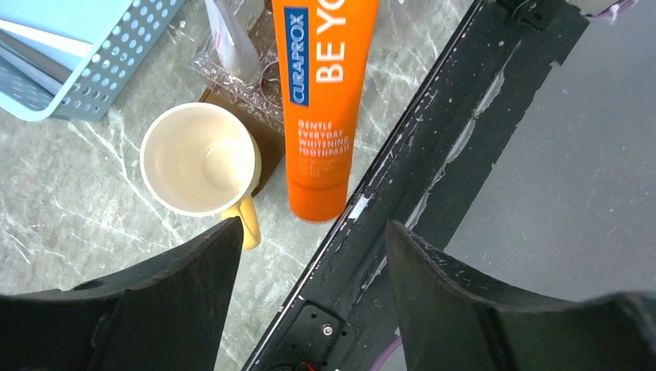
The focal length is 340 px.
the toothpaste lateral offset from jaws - Right by 0.5 cm
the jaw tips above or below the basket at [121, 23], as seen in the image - Below
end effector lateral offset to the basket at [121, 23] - Left by 17.0 cm
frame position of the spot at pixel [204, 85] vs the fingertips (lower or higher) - Higher
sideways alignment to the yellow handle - Left by 5.4 cm
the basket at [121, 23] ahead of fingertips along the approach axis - 20.3 cm
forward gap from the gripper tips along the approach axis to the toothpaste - 2.2 cm
